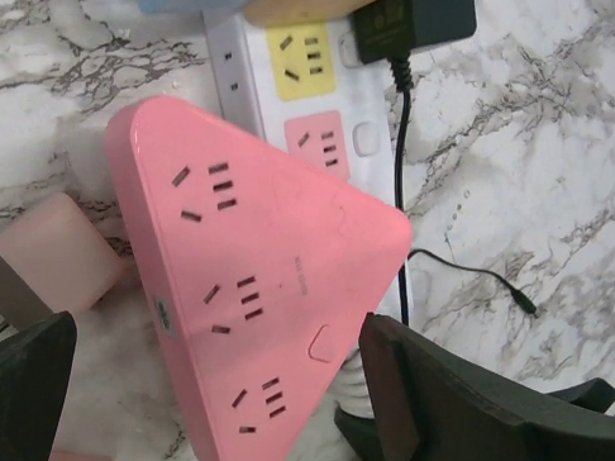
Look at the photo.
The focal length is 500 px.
If a robot asked for the item further right, in the camera's view, chose wrongly, which did it take, the pink triangular socket block at pixel (246, 296) or the black plug at pixel (416, 10)? Return JSON.

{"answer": "the pink triangular socket block"}

Scanning this photo from top to bottom, which of the black plug at pixel (416, 10) or the pink triangular socket block at pixel (246, 296) do you reach last? Return JSON.

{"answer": "the pink triangular socket block"}

To carry something from the pink triangular socket block at pixel (246, 296) over to the black plug at pixel (416, 10), which direction in the camera image does the arm travel, left or right? Return JSON.

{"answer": "right"}

